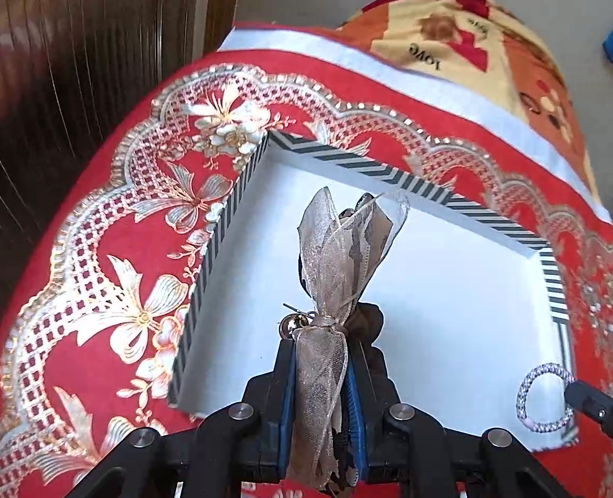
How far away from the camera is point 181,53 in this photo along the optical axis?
53.4cm

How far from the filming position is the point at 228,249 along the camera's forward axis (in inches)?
8.66

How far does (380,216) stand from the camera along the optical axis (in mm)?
117

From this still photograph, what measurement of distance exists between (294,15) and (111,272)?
26.03 inches

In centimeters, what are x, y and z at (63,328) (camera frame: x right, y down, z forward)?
(-16.9, 5.0, 17.2)

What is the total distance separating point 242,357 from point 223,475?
146 millimetres

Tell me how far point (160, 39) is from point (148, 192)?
404 mm

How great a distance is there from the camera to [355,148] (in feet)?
1.04

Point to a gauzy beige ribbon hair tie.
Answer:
(337,267)

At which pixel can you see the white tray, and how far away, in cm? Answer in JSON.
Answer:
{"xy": [454, 310], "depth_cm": 25.4}

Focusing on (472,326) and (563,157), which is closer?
(472,326)

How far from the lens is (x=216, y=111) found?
1.020ft

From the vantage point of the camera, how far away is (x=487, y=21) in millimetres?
448

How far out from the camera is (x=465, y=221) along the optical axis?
30.2 centimetres

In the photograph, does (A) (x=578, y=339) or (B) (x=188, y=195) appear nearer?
(B) (x=188, y=195)

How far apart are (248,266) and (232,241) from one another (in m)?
0.02

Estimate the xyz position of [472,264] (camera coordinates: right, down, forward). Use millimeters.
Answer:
(164, 13, 290)

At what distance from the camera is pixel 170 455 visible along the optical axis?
6.2cm
